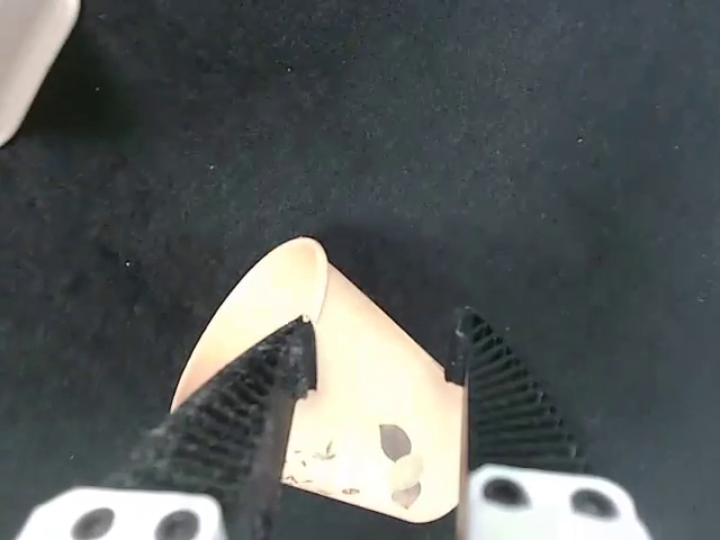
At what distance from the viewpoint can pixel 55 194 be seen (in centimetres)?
17.3

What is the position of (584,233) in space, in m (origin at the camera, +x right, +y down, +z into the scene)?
(0.089, -0.015, 0.212)

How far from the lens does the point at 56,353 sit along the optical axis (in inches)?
7.24

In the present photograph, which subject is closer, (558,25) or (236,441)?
(236,441)

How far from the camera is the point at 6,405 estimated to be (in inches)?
7.20

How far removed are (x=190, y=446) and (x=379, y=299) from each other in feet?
0.38

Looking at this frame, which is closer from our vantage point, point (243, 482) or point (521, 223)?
point (243, 482)

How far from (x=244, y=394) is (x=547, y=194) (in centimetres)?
15.1

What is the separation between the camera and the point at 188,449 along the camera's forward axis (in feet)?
0.30

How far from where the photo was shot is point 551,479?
0.08 m

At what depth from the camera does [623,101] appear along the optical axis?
0.662 ft

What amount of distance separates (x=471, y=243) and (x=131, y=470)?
150 mm

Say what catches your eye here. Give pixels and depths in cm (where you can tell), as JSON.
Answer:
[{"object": "black table", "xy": [506, 135], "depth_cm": 19.7}, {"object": "basket", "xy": [28, 51], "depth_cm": 15.3}, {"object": "paper cup", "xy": [360, 377]}]

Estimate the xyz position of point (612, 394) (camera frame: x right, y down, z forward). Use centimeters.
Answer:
(10.9, 5.6, 23.0)

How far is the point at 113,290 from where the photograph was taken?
0.18 metres

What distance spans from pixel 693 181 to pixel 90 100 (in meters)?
0.23

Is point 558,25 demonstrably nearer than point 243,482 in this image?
No

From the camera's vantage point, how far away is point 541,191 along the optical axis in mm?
205
